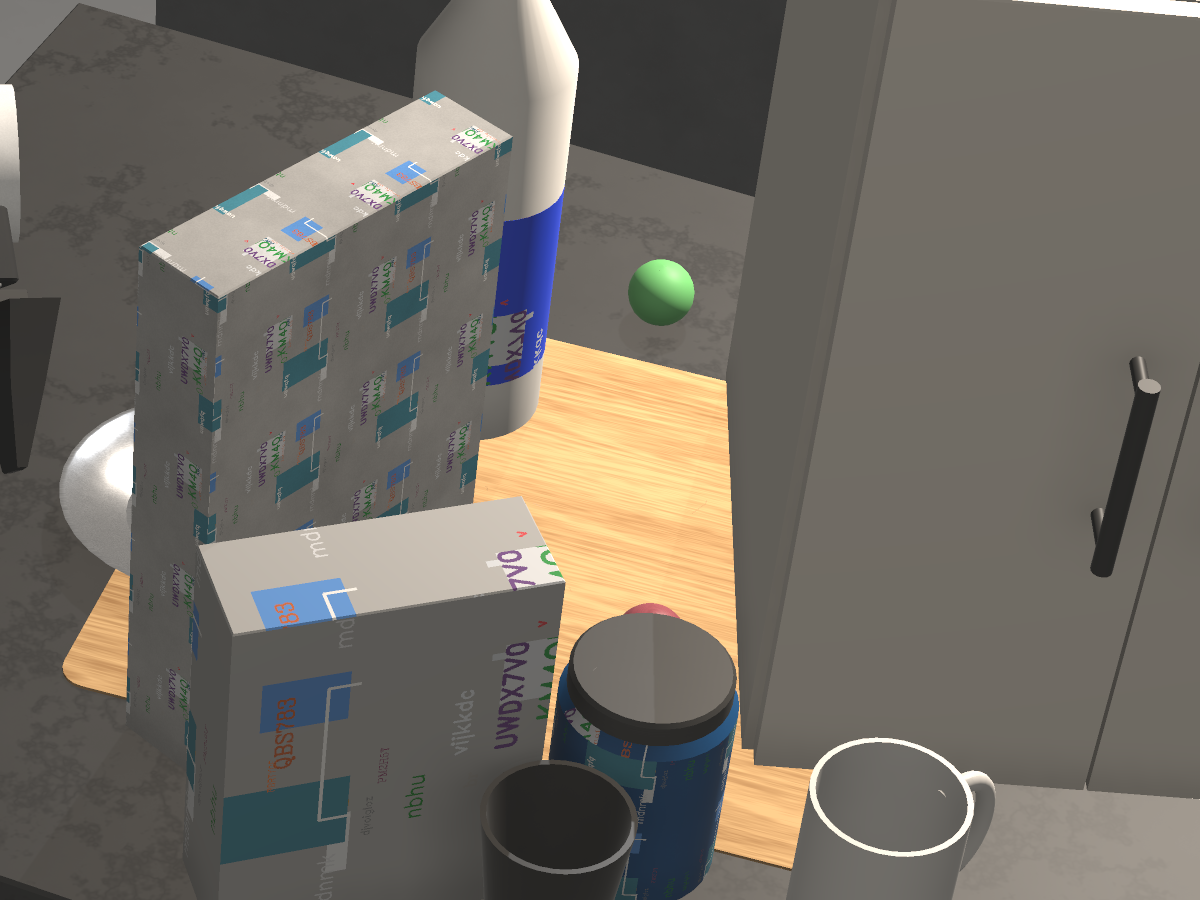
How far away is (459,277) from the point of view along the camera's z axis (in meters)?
1.738

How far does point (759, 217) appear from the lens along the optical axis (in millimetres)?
1969

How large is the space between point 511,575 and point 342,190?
203 mm

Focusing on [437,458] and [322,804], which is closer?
[322,804]

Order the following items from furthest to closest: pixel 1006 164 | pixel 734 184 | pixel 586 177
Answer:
pixel 734 184 > pixel 586 177 > pixel 1006 164

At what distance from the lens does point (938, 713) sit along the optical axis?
1.805m

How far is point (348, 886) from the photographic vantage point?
1.700 meters

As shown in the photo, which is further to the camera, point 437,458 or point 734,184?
point 734,184

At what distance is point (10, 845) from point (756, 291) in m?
0.519

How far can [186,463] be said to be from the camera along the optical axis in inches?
65.47

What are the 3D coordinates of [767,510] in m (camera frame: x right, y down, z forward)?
(0.086, 0.031, 1.813)

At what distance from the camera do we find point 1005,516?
1720 mm

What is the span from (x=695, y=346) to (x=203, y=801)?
547 millimetres

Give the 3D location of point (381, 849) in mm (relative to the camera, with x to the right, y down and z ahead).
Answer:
(-105, 192, 1691)

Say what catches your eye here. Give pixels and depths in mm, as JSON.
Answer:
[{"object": "jar", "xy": [654, 739], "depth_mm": 1668}]

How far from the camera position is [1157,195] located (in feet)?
5.242

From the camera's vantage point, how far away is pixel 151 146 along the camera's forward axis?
220.5 cm

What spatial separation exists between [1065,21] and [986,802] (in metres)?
0.410
